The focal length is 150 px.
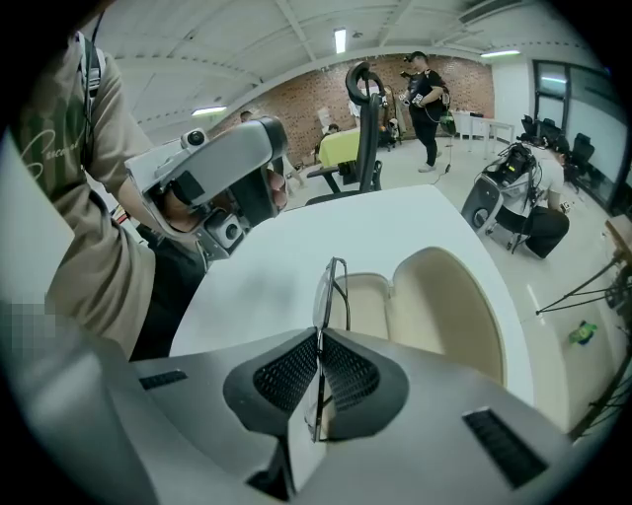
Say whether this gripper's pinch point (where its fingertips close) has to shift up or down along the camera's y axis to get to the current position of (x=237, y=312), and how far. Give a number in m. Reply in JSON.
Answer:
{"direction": "down", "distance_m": 0.050}

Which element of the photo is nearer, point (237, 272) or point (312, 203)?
point (237, 272)

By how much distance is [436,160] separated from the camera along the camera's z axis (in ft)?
6.902

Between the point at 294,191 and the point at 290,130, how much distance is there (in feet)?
8.440

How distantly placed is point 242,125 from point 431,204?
13.62 inches

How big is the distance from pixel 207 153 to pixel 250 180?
6.2 cm

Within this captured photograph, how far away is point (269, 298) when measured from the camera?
0.822 ft

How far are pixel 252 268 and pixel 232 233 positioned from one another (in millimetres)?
173

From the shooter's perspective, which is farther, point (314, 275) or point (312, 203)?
point (312, 203)

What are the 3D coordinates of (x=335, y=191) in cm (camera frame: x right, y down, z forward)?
(12.9, -54.3, 117.4)

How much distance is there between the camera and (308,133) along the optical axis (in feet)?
12.048

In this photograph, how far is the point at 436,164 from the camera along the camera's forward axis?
2013mm

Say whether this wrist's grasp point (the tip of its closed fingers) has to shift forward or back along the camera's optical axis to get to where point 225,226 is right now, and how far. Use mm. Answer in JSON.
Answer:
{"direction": "forward", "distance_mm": 45}

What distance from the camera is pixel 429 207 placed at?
261mm

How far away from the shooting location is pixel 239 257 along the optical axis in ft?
1.219

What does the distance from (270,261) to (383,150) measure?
423.2cm

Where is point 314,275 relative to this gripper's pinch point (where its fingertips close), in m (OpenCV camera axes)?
(-0.001, -0.022, 0.143)

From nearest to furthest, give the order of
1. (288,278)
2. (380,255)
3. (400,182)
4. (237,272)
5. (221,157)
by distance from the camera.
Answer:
(221,157) < (380,255) < (288,278) < (237,272) < (400,182)

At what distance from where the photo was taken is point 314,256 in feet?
0.915

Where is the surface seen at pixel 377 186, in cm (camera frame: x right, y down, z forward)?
(31.9, -38.9, 74.9)

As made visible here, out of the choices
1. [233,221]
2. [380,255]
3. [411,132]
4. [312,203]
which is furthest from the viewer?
[411,132]

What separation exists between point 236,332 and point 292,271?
148 millimetres

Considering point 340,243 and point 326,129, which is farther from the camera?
point 326,129

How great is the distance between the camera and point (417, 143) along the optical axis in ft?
9.546

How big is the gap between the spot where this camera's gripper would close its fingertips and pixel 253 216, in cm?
14.3

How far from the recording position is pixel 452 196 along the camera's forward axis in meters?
1.428

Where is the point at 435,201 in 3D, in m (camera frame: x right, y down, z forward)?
(0.252, -0.121, 0.265)
